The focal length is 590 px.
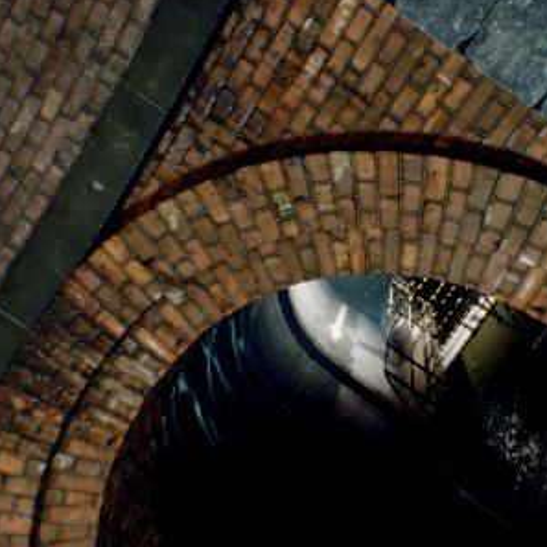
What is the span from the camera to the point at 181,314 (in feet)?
11.2

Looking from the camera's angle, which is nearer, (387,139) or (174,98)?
(387,139)

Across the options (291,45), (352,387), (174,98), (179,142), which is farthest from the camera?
(352,387)

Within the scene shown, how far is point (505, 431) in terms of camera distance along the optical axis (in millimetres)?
9126

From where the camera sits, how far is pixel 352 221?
2.82m

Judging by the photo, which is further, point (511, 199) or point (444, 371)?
point (444, 371)

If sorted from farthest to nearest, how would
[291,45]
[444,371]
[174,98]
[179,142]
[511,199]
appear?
[444,371]
[179,142]
[174,98]
[291,45]
[511,199]

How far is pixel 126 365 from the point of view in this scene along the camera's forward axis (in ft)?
11.6

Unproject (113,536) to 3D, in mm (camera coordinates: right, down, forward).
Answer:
(-869, 1496, 3945)

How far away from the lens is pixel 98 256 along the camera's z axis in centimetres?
325

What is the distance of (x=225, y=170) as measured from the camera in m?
3.08

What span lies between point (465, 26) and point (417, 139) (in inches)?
24.0

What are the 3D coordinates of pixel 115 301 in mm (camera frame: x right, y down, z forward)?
(-774, 115, 3313)

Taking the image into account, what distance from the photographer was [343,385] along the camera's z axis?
11253 millimetres

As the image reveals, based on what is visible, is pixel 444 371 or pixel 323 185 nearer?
pixel 323 185

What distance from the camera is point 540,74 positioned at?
216 cm

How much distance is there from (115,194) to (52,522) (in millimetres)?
1868

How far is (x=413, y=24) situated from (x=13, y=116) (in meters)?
2.17

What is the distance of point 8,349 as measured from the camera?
353 cm

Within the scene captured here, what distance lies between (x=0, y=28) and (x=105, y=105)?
0.65 m

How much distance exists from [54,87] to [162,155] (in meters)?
0.65

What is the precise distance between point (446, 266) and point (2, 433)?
2.48 metres

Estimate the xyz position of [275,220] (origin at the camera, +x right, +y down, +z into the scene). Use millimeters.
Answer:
(27, -274, 2942)
